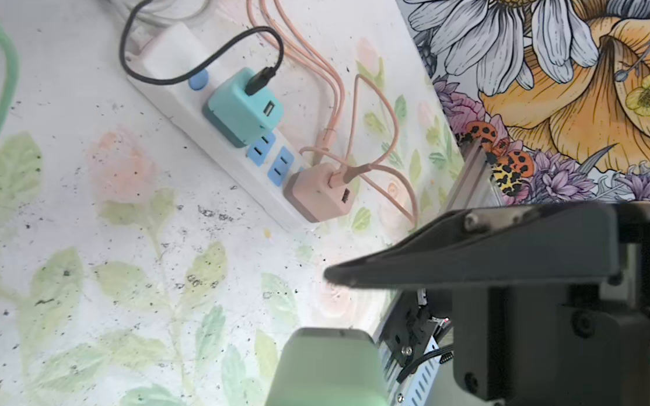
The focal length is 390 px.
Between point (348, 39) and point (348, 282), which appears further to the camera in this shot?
point (348, 39)

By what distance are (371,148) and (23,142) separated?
0.34 metres

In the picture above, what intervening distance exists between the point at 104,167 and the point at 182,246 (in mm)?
74

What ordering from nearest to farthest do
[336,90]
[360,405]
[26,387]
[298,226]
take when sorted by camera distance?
[360,405]
[26,387]
[298,226]
[336,90]

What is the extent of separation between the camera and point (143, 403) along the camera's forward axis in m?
0.26

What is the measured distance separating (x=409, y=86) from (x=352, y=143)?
179 millimetres

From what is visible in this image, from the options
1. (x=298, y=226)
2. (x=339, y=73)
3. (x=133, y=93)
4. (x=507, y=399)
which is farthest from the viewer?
(x=339, y=73)

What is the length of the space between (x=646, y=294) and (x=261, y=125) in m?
0.23

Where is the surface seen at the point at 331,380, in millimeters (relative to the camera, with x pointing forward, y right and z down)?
(78, 1, 34)

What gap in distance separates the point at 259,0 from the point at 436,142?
321 millimetres

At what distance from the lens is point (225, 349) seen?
30.9 cm

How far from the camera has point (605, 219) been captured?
0.350 feet

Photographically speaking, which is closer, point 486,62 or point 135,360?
point 135,360

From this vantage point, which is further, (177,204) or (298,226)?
(298,226)

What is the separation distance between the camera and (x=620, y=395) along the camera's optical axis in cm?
10.8

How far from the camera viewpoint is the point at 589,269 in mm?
106

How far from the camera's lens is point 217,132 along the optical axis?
304mm

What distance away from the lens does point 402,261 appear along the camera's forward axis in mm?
105

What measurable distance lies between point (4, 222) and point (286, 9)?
1.016 feet

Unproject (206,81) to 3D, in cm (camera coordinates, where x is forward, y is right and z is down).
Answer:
(30.4, -9.0, -8.5)

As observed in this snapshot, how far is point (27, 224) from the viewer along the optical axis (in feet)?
0.77

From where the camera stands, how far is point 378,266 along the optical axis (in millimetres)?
105

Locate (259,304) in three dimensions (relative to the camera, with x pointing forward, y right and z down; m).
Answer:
(0.337, -0.057, 0.083)
